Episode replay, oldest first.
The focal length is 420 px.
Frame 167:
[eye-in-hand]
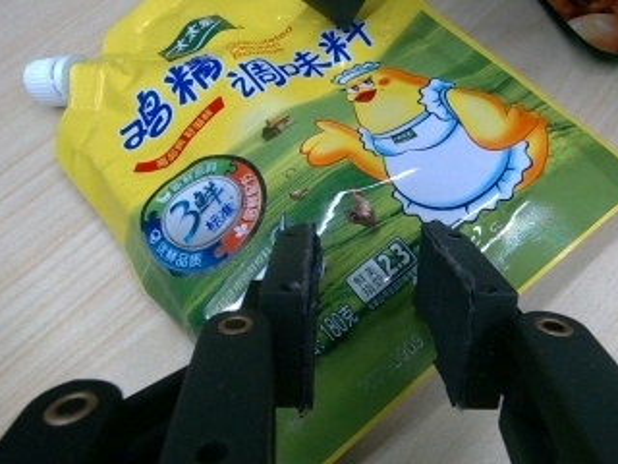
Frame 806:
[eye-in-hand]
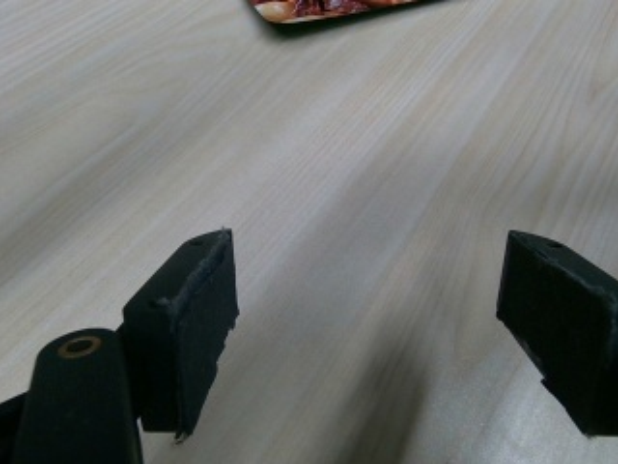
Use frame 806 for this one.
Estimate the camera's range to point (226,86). about 0.195 m
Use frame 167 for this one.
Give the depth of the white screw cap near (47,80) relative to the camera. about 0.180 m
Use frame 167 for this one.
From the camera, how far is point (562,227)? about 0.111 m
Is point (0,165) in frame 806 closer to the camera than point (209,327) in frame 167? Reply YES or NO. NO
